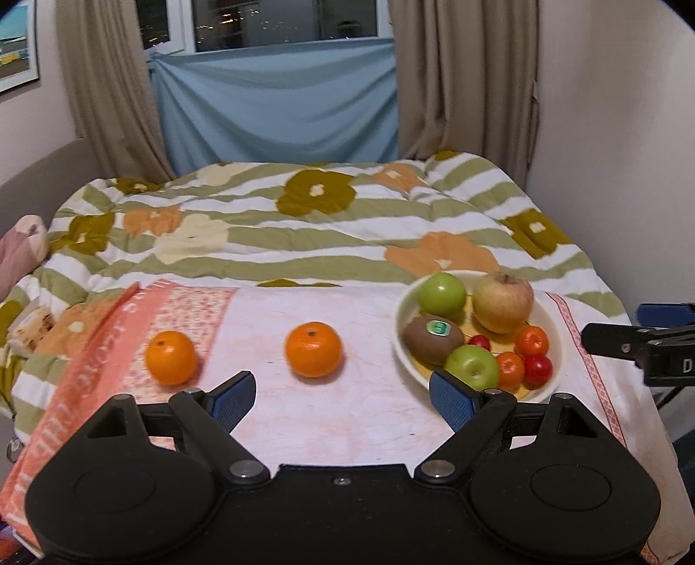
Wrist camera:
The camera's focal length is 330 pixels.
If you cut the photo vertically between the orange located at 312,346 and the green apple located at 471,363, would the green apple be on the left-hand piece?
No.

After a horizontal mirror of the image, is the orange located at 312,346 found to the left or right of the green apple?
Right.

